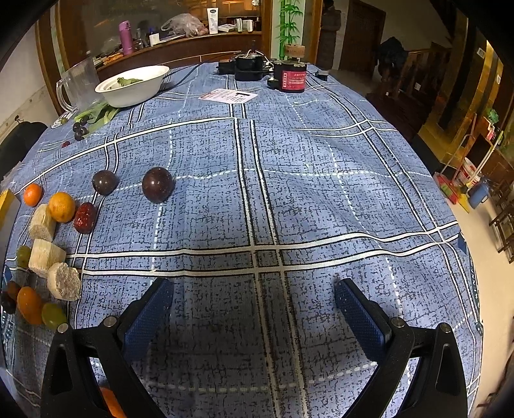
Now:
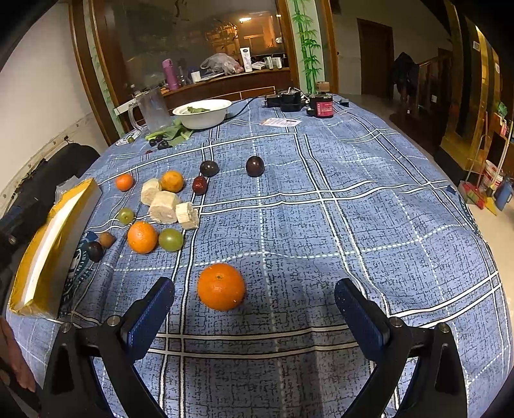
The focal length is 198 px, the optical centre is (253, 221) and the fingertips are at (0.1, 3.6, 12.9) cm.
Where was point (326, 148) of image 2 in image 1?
[284, 147]
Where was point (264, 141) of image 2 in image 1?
[186, 131]
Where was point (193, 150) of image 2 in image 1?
[95, 148]
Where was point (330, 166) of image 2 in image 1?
[285, 190]
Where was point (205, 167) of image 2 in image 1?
[97, 183]
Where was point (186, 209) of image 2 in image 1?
[54, 282]
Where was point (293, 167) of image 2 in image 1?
[220, 185]
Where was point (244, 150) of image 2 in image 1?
[157, 146]
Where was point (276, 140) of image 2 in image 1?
[205, 130]
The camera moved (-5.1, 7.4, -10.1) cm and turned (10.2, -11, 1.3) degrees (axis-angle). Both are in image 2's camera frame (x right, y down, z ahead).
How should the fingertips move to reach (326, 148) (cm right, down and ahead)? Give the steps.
In image 1: (284, 147)
Lens distortion: too large to triangulate
Depth ≈ 27.5 cm
Right of the camera ≈ 11.1 cm
Down from the camera ≈ -11.3 cm
From the fingertips = (right, down, depth) − fingertips = (11.1, -11.3, 27.5) − (0.1, 3.6, 12.9) = (11.0, -14.9, 14.6) cm
Between the fingers? no
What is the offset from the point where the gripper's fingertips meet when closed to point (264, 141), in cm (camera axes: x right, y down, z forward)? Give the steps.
In image 1: (186, 131)
Lens distortion: too large to triangulate
Depth ≈ 30.4 cm
Right of the camera ≈ 1.7 cm
Down from the camera ≈ -13.2 cm
From the fingertips = (right, down, depth) − fingertips = (1.7, -13.2, 30.4) − (0.1, 3.6, 12.9) = (1.6, -16.8, 17.5) cm
Between the fingers? no
